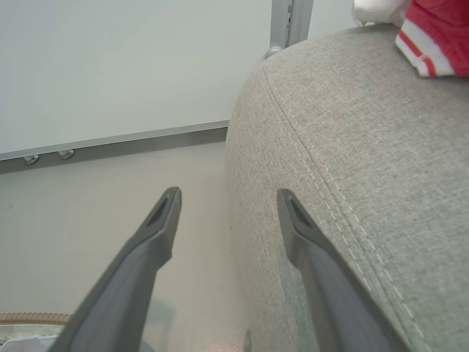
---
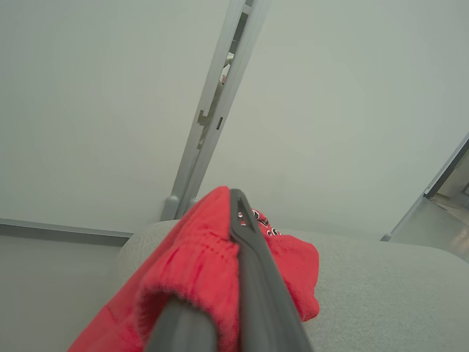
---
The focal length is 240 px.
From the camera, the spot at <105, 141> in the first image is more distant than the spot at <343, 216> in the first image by 0.499 meters.
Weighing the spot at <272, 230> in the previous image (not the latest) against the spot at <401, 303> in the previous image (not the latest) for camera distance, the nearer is the spot at <401, 303> in the previous image (not the latest).
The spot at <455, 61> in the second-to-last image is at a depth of 0.139 meters.
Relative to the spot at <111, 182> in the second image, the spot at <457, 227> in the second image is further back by 1.999 meters.
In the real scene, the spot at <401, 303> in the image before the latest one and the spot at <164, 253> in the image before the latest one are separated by 0.090 meters, point to point.
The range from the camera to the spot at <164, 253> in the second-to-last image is 0.085 meters.
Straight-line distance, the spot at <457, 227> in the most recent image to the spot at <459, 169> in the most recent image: 0.917 meters.
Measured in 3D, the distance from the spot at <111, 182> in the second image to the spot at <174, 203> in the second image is 0.192 meters.
